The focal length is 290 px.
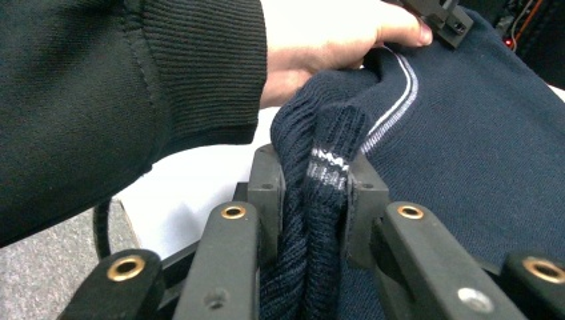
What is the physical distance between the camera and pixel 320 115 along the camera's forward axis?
96mm

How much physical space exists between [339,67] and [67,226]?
109.7 cm

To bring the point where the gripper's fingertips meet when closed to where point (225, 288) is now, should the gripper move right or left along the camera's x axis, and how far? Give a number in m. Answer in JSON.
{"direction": "left", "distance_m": 0.019}

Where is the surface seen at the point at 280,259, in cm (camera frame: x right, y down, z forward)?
(0.0, 2.8, 8.2)

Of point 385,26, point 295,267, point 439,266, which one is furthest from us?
point 385,26

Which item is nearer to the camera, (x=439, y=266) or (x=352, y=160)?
(x=439, y=266)

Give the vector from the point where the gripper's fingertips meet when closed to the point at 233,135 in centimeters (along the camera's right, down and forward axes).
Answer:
(-3.3, -1.9, 3.5)

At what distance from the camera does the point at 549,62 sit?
55.04 inches

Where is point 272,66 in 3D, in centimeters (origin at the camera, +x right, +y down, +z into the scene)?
(-0.5, -4.7, 14.6)

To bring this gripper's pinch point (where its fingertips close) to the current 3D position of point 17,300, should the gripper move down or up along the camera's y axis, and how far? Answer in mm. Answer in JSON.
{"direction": "down", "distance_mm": 367}

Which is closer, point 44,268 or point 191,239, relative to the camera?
point 191,239

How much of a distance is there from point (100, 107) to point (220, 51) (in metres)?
0.051

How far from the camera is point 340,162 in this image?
87 mm

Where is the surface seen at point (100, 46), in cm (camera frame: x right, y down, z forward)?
(-6.3, -3.9, 10.0)

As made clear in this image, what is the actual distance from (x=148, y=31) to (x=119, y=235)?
3.283 feet

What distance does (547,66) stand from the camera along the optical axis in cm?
141.1

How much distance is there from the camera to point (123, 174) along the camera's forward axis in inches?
4.53

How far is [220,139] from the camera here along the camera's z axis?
145 millimetres

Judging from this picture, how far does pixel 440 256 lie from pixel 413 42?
18.9 centimetres

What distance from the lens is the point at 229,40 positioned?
12.4 cm

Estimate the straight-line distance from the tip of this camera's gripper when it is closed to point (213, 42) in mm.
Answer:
67

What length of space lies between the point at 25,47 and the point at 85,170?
4.1cm

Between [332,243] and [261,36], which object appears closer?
[332,243]

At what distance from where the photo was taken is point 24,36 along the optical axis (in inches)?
3.48

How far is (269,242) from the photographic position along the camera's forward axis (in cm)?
7.9

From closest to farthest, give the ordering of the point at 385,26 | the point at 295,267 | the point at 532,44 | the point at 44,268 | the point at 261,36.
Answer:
the point at 295,267 → the point at 261,36 → the point at 385,26 → the point at 44,268 → the point at 532,44

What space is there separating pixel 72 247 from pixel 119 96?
1.025 metres
